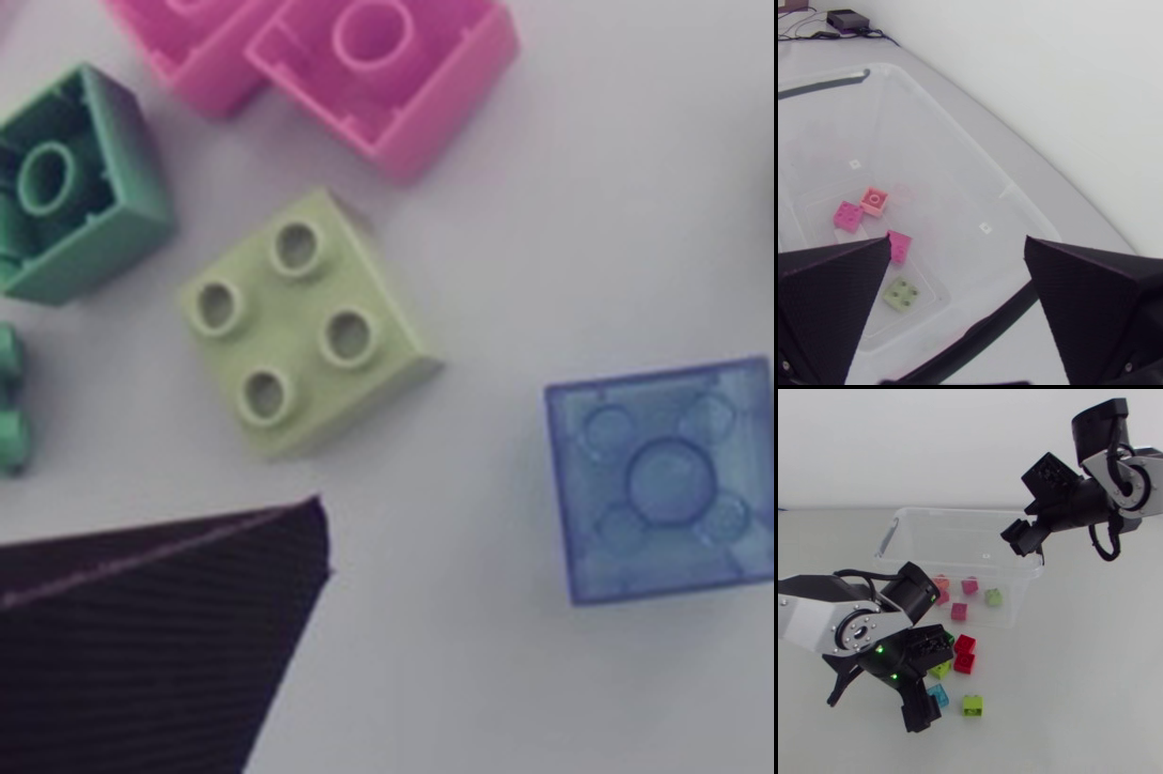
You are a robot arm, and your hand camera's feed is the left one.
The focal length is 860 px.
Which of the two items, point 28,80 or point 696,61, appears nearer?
point 696,61

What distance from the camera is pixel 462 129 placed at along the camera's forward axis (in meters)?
0.14

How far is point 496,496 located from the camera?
0.459ft

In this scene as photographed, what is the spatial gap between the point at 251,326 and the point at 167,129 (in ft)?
0.17

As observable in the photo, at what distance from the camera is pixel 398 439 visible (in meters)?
0.14

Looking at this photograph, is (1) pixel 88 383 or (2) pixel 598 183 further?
(1) pixel 88 383

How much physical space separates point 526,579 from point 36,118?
121 mm

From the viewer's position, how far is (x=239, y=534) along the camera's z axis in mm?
91

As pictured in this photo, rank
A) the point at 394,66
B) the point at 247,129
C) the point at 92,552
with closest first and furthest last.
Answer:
the point at 92,552 → the point at 394,66 → the point at 247,129

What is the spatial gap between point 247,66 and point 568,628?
4.37 inches

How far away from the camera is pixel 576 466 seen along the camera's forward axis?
0.12m

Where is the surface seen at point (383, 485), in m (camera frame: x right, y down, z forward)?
(-0.001, 0.017, 0.146)

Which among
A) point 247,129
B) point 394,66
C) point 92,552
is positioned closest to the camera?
point 92,552

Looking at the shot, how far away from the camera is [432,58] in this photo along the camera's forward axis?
132 mm

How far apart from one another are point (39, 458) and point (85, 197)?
5.5 centimetres

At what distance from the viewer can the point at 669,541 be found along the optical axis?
11.2cm

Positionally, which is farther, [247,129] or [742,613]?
[247,129]

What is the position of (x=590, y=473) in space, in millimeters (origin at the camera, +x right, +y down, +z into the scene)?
(28, 12, 115)

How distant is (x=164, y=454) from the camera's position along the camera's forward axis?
15.8 centimetres

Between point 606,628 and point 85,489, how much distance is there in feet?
0.33

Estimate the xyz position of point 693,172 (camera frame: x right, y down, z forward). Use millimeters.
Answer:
(50, -36, 132)

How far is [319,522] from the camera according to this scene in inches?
4.36

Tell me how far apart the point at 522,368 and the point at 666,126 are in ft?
0.16
